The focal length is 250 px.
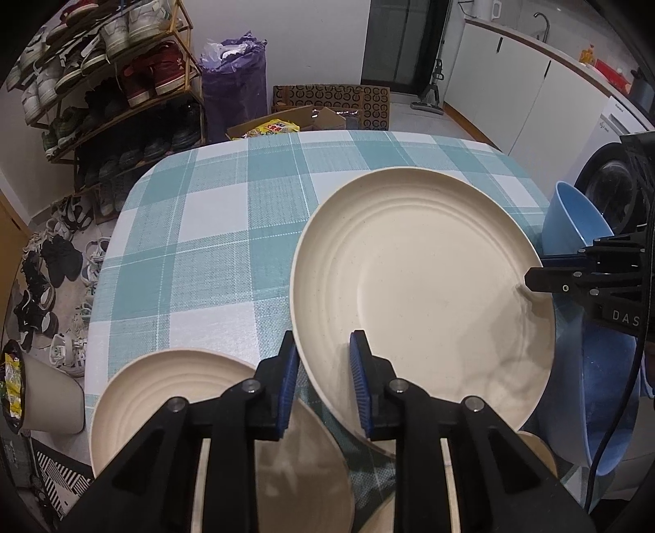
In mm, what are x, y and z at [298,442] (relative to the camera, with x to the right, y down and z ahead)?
(-17, 107, 132)

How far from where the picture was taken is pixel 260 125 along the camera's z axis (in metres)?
0.638

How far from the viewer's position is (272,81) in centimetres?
75.6

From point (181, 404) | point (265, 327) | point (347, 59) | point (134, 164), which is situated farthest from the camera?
point (347, 59)

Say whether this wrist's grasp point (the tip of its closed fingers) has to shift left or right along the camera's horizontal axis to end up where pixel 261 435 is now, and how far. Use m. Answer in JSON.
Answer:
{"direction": "left", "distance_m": 0.020}

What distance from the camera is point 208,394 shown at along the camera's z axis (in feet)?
0.486

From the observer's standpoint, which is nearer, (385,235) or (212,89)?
(385,235)

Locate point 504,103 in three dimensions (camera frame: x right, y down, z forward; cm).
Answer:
(106.1, -100.0, 94.7)

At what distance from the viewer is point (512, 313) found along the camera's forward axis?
15.0 centimetres

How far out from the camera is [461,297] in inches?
6.16

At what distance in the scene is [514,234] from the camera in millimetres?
162

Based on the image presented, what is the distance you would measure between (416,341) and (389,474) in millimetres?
102

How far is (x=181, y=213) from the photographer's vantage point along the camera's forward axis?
0.240m

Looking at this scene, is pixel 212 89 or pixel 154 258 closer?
pixel 154 258

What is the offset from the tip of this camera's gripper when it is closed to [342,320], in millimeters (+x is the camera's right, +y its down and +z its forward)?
(10, -7, 11)

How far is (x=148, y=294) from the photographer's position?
0.618ft

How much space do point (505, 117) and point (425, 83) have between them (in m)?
0.654

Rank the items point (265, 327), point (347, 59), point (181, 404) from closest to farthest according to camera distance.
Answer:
point (181, 404)
point (265, 327)
point (347, 59)

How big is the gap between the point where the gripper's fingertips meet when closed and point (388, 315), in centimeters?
4.3

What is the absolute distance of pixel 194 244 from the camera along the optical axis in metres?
0.219

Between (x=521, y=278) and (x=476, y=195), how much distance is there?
77 millimetres

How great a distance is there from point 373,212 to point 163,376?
0.192m

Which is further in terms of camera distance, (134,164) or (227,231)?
(134,164)

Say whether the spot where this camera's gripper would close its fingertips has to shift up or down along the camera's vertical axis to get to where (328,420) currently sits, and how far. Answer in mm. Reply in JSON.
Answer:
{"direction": "down", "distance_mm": 67}

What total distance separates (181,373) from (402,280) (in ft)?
0.544

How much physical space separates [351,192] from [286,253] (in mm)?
86

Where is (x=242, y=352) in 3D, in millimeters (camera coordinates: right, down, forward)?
(-61, 59, 172)
